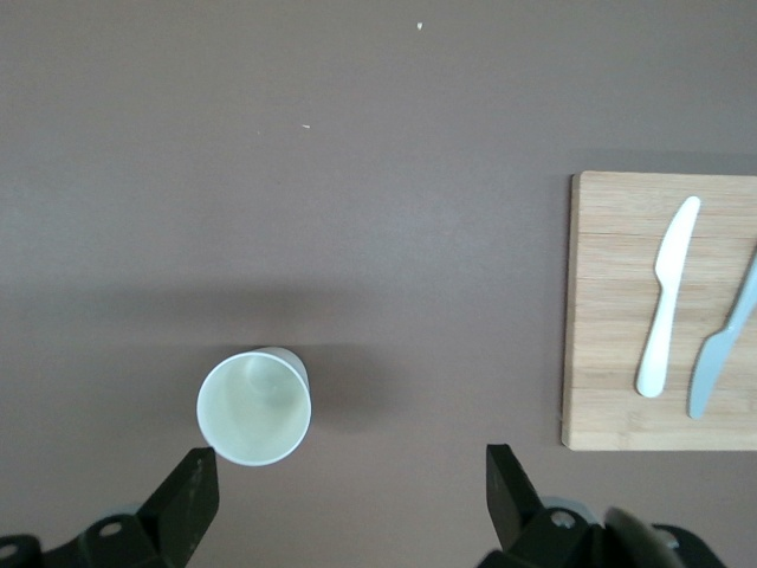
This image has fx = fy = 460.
[INFO] the white cup near (253, 399) from gripper fingertips (metres): 0.23
[INFO] finger alignment to the cutting board near (621, 212) (metres; positive means right and up): [0.21, 0.10]
[INFO] viewer distance to the cutting board near (621, 212) (metres): 0.38
